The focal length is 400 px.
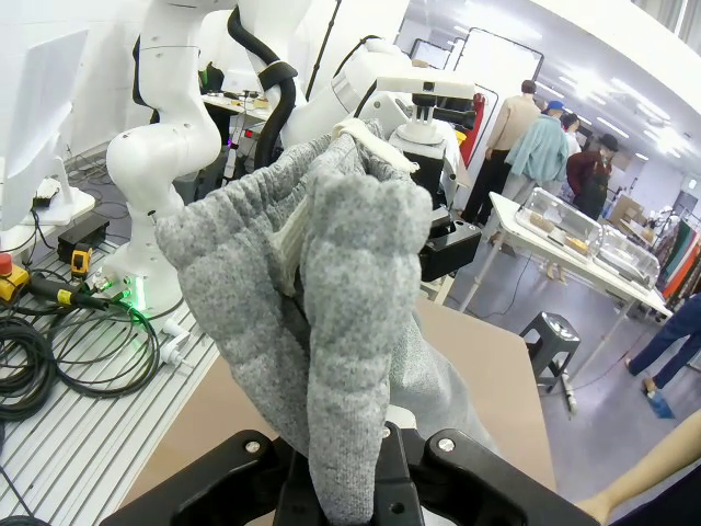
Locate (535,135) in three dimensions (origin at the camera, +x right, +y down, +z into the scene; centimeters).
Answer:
(177.3, -131.6, 336.8)

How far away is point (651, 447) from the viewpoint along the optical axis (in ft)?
6.469

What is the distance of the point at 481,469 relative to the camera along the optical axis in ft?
0.270

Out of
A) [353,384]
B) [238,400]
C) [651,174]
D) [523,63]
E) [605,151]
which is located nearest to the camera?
[353,384]

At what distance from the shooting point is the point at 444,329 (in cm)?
83.0

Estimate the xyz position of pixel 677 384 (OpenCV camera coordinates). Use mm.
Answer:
(3241, 1106, 2843)

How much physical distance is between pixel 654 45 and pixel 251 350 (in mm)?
4398

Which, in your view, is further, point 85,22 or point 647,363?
point 647,363

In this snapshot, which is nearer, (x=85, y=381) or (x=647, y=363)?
(x=85, y=381)

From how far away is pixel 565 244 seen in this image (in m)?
1.789

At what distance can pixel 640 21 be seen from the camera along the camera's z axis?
244.7cm

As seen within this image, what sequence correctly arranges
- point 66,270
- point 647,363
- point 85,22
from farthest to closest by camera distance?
point 647,363, point 85,22, point 66,270

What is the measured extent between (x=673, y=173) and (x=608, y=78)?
5.975ft

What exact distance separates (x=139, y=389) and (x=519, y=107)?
421.4cm

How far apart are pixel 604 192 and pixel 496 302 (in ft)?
5.914

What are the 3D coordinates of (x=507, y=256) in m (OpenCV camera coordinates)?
(1.644, -0.162, 3.924)

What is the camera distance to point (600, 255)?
1.790 meters

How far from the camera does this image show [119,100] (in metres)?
2.969

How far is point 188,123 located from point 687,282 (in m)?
5.444

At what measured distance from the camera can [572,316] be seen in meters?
3.247

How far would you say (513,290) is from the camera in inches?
129.03

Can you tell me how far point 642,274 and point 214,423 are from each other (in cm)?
217.4

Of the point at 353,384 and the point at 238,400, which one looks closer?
the point at 353,384
